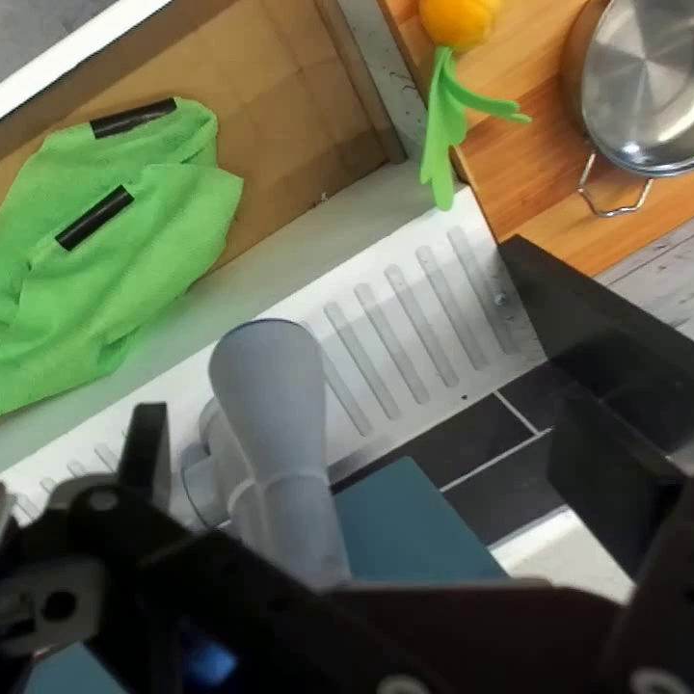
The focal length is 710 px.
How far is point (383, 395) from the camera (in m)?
0.395
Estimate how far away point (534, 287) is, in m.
0.350
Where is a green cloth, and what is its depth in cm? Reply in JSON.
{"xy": [48, 306], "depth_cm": 41.9}
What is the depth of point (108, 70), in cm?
38.8
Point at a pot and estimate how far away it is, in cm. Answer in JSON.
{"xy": [674, 64], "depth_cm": 33.0}
